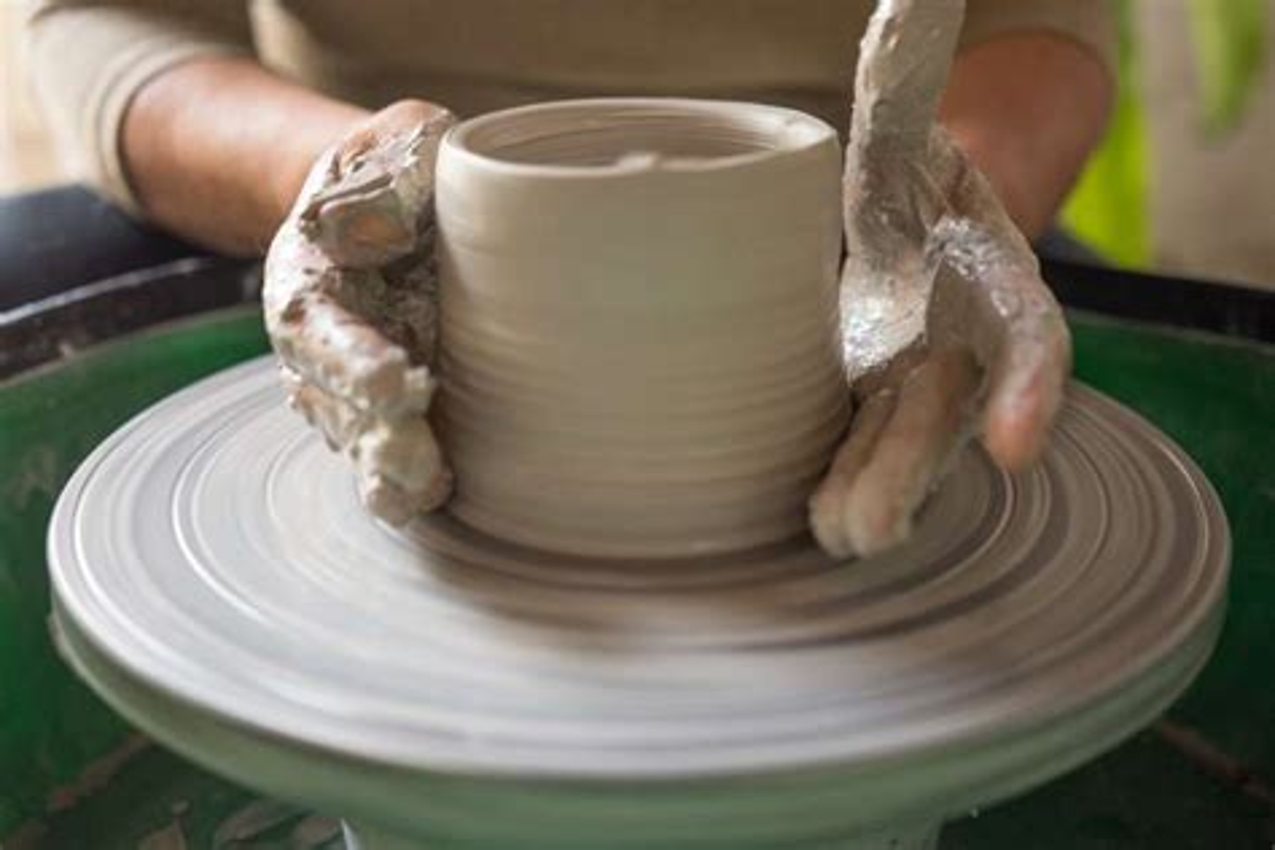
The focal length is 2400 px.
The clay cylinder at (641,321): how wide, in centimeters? Around 13 cm.
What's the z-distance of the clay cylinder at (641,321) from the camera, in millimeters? Around 675 mm.
